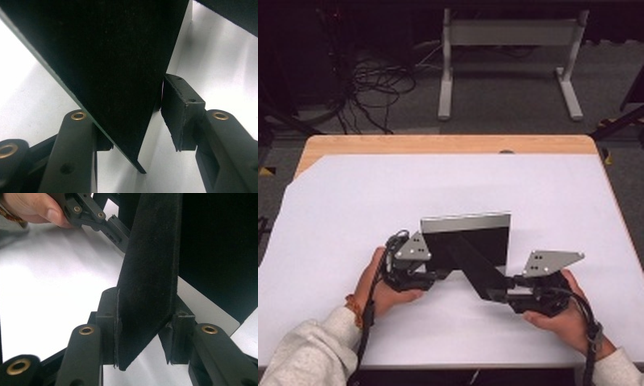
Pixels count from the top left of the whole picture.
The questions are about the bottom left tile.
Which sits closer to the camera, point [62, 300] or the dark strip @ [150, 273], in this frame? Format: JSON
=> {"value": "dark strip @ [150, 273]"}
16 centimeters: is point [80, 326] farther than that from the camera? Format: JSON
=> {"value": false}
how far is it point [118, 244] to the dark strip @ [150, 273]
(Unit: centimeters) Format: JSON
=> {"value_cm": 11.2}
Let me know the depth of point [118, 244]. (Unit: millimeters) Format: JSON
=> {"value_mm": 182}
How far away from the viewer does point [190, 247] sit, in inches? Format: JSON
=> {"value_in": 6.1}
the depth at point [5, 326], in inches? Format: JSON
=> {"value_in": 6.7}
